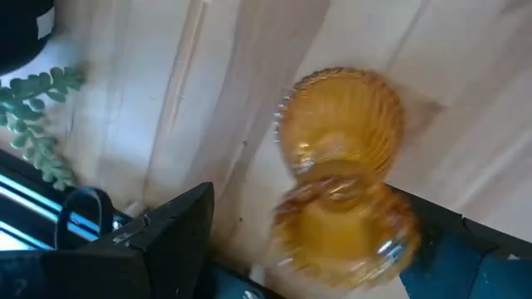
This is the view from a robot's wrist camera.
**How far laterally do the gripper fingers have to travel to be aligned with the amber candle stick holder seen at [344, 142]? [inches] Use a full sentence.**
The lateral offset of the amber candle stick holder seen at [344, 142] from the gripper fingertips is 0.9 inches to the right.

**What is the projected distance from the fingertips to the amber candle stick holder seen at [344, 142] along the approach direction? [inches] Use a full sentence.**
The gripper's remaining advance to be level with the amber candle stick holder seen at [344, 142] is 0.5 inches.

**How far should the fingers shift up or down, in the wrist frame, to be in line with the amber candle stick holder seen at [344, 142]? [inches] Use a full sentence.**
In the tool frame, the up-or-down offset from the tool line to the amber candle stick holder seen at [344, 142] is 0.8 inches up.

